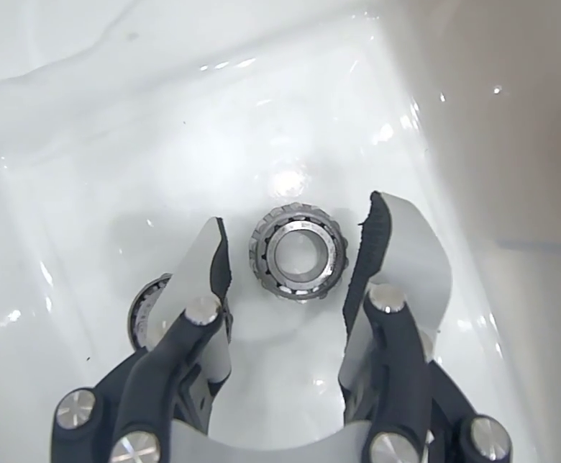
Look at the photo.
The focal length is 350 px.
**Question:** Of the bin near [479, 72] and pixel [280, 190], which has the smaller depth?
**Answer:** The bin near [479, 72]

